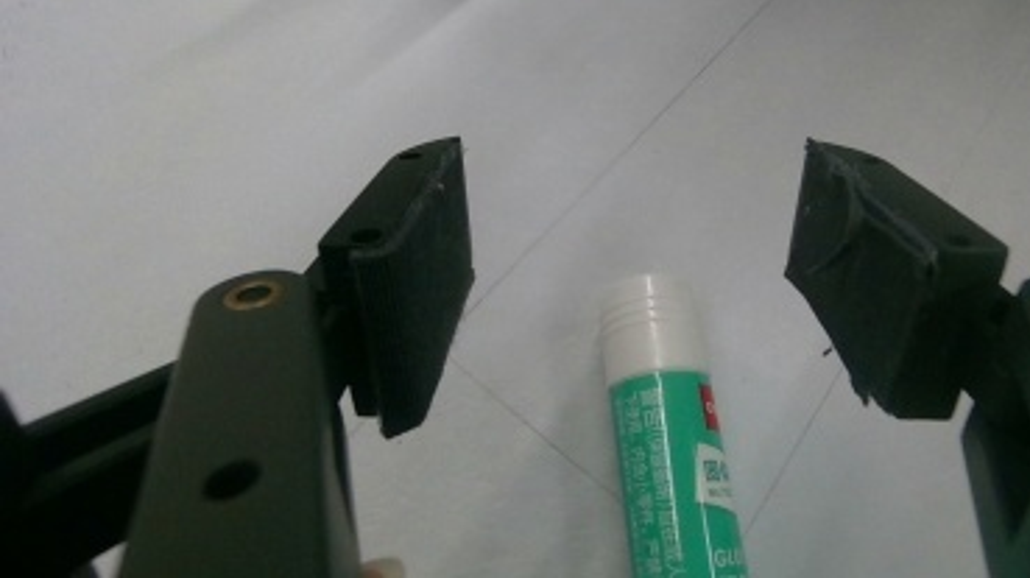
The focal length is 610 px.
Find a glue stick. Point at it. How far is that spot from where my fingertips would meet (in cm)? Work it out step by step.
Where the fingertips would meet: at (618, 216), depth ≈ 10.8 cm
Glue stick: at (668, 434), depth ≈ 13.3 cm
Ahead = object depth - fingertip depth = 13.3 - 10.8 = 2.5 cm
Right of the fingertips ≈ 1.2 cm
Down from the fingertips ≈ 4.7 cm
Straight-line distance = sqrt(ahead^2 + right^2 + down^2) = sqrt(2.5^2 + 1.2^2 + 4.7^2) = 5.5 cm
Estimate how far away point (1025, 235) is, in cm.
18.8
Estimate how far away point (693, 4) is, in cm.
24.1
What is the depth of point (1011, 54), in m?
0.228
